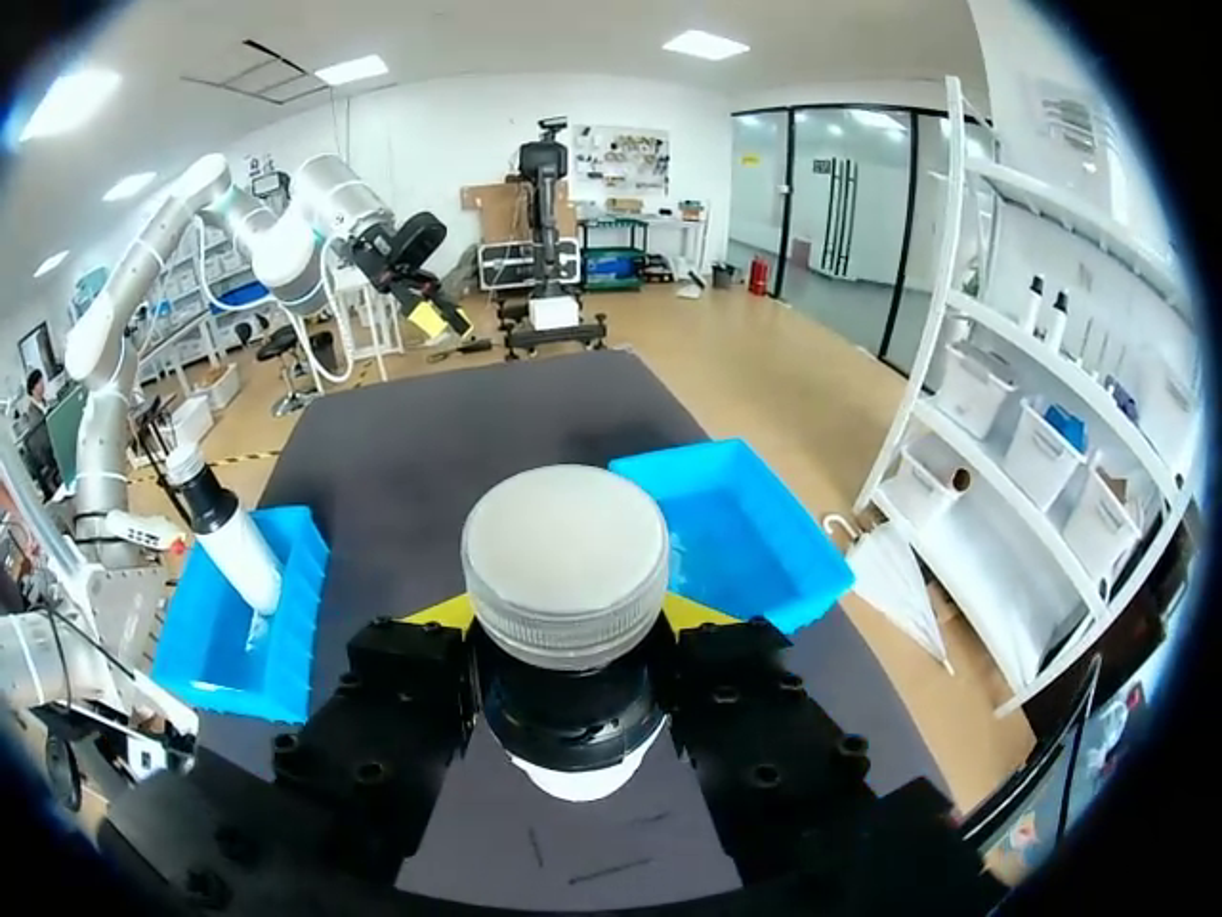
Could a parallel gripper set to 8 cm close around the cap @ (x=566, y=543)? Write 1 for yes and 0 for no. 1
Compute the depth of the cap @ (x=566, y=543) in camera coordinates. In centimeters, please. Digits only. 6.8
